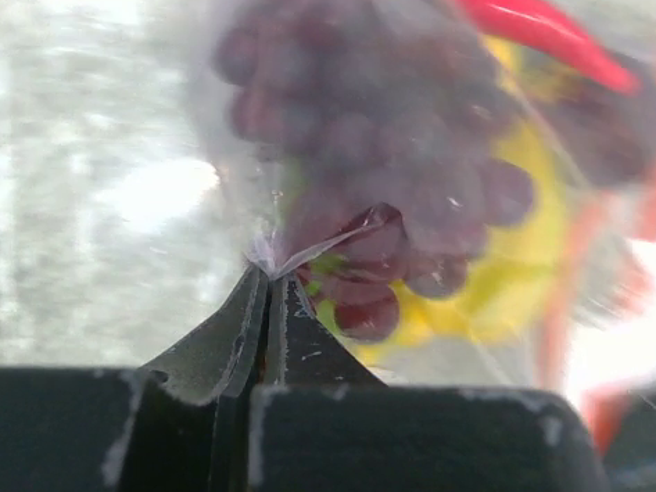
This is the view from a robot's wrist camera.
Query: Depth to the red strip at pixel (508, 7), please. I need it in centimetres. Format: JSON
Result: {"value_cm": 25.2}
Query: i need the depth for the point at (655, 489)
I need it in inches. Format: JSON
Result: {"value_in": 17.0}
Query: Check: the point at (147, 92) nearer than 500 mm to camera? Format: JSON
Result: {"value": true}
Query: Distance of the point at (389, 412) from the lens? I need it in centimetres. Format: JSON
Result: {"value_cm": 3.3}
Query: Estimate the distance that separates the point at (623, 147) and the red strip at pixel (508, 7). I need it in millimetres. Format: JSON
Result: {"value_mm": 107}
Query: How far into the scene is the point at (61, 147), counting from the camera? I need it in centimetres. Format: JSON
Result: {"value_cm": 24.7}
